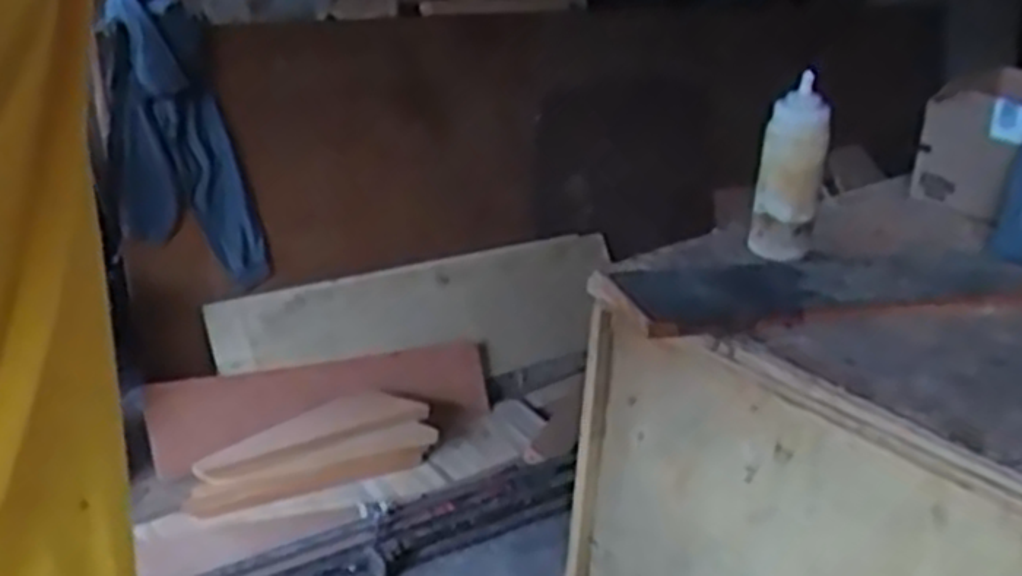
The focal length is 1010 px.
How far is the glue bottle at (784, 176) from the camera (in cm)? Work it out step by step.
Edge pixels: (808, 67), (772, 259)
Real span ≈ 20.8 cm
Span in the image = √((808 - 772)² + (259 - 67)²) = 195 px
Depth = focal length · real span / span in the image = 1010 · 20.8 / 195 = 107.7 cm
